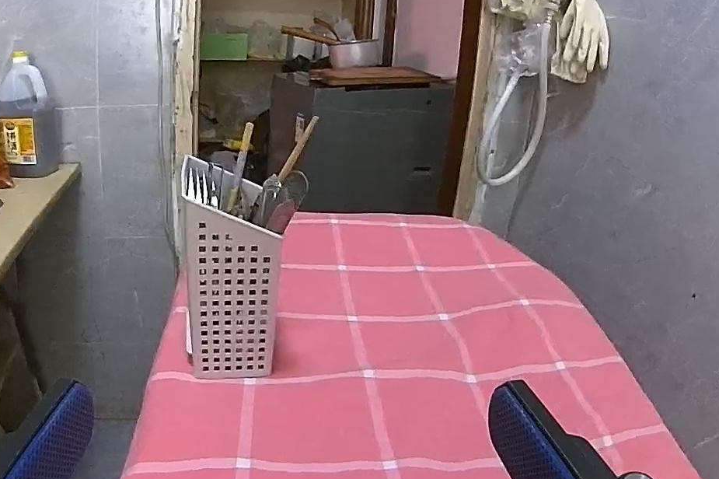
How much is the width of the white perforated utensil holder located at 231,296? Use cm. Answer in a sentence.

The span of the white perforated utensil holder located at 231,296 from edge to edge is 7.4 centimetres.

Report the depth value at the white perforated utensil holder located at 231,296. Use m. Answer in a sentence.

The camera sees the white perforated utensil holder located at 231,296 at a depth of 0.373 metres.

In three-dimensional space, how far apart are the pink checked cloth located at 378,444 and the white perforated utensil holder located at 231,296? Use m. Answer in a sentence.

From the pink checked cloth located at 378,444 to the white perforated utensil holder located at 231,296 it is 0.161 metres.

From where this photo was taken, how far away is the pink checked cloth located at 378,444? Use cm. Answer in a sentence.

Relative to the camera, the pink checked cloth located at 378,444 sits at a depth of 33.3 centimetres.

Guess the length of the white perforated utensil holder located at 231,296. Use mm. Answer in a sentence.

From one end to the other, the white perforated utensil holder located at 231,296 is roughly 187 millimetres.

